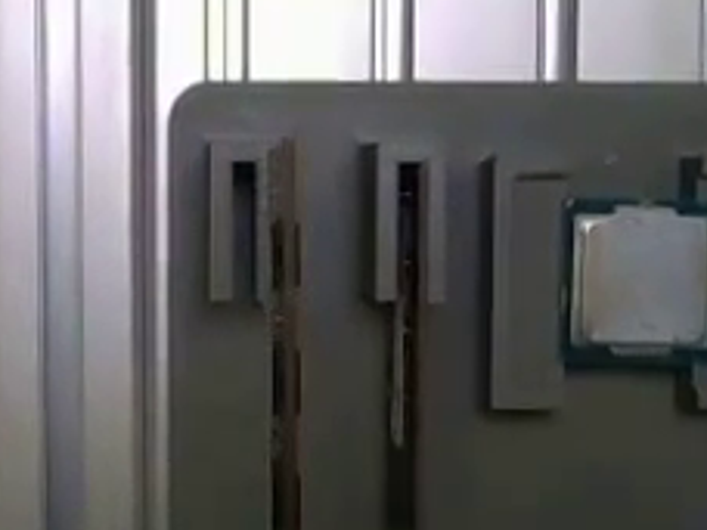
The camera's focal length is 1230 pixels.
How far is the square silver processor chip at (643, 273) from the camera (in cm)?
27.4
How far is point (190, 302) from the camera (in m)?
0.288
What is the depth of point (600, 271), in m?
0.273
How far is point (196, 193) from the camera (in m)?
0.285
